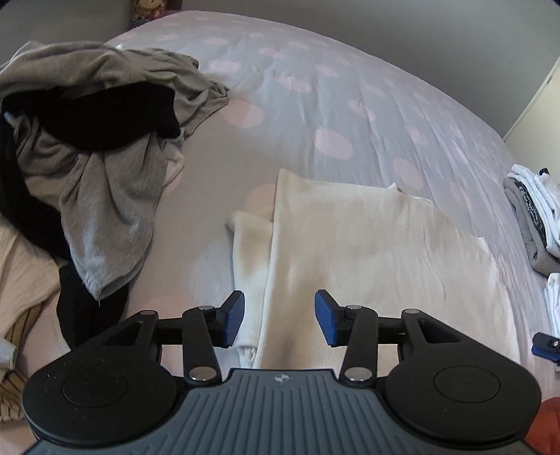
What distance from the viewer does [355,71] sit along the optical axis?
68.4cm

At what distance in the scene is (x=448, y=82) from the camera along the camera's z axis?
60.81 inches

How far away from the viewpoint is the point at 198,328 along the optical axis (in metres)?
0.086

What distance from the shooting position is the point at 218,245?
25.5 centimetres

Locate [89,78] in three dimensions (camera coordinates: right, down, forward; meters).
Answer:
(-0.206, -0.162, 0.195)

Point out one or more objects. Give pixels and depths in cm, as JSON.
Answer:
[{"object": "bed cover", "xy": [315, 102], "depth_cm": 46.7}, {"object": "cream garment", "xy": [368, 251], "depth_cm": 28.6}]

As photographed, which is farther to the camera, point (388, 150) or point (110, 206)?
point (388, 150)

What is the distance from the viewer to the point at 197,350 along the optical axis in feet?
0.232

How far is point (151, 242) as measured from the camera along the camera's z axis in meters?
0.236

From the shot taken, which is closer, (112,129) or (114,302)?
(114,302)

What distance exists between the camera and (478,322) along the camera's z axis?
0.275 metres

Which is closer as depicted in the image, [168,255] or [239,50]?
[168,255]

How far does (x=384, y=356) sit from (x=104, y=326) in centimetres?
24.8

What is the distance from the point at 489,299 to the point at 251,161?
406 millimetres

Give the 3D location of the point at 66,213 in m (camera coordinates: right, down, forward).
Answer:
(-0.197, -0.014, 0.184)

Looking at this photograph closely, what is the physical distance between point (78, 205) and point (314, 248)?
236 mm

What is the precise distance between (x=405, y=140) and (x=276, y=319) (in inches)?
18.73

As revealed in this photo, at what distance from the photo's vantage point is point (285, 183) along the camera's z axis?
1.030ft
